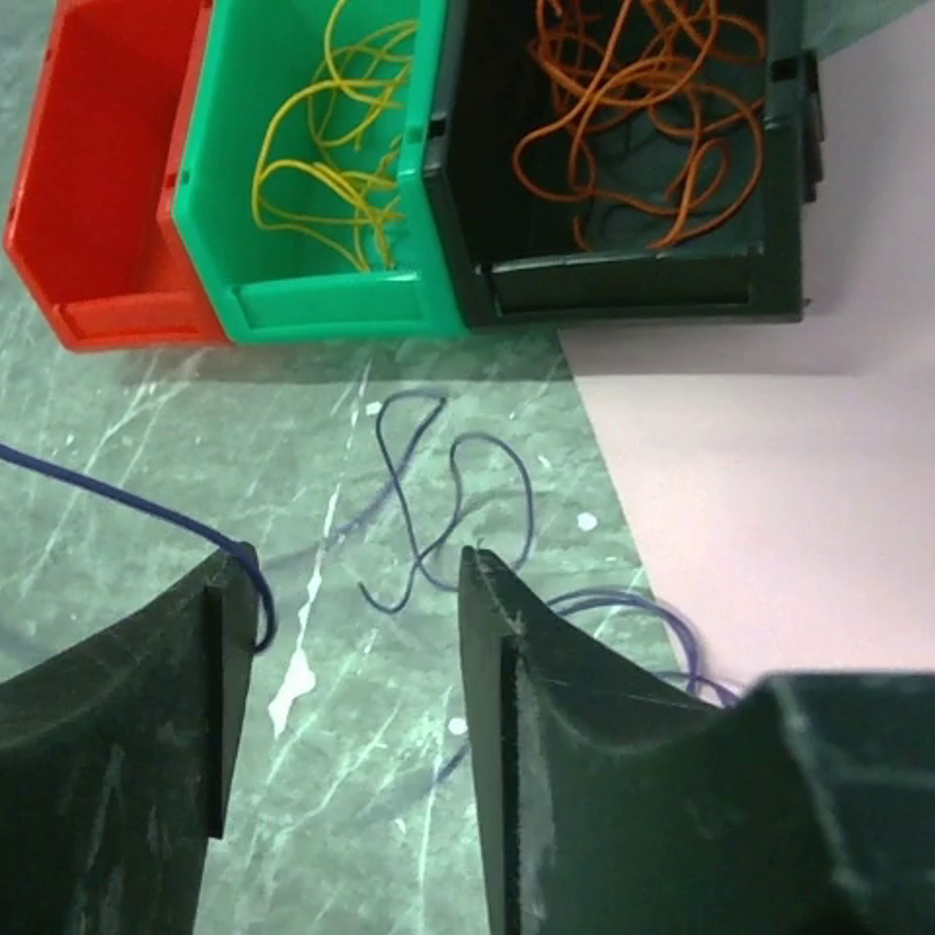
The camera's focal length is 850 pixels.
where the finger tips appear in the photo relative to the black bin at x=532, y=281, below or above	Below.
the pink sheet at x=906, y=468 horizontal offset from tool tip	17.2 centimetres to the right.
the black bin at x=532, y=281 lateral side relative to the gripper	Right.
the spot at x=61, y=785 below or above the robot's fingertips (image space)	Below.
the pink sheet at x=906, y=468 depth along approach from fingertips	9.3 centimetres.
